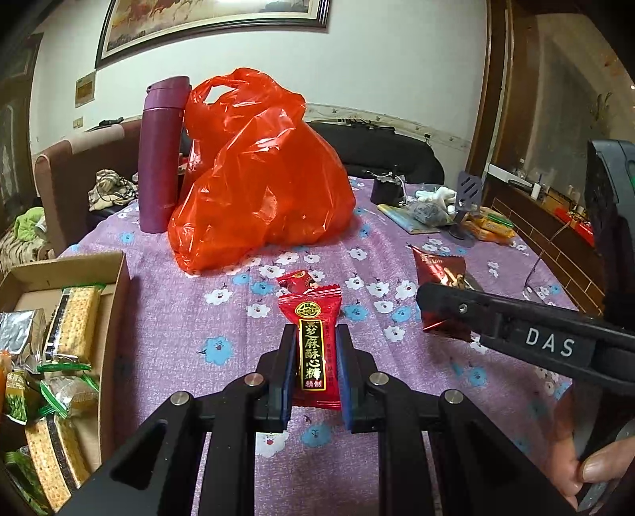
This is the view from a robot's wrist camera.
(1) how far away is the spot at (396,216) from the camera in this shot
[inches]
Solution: 16.9 in or so.
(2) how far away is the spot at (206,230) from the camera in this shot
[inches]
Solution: 9.5 in or so.
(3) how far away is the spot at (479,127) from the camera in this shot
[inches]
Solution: 47.7 in or so.
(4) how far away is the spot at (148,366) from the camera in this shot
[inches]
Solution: 5.7 in or so.
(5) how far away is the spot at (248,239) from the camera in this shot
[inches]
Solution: 10.5 in or so.
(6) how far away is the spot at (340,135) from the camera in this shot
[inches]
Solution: 53.4 in or so.
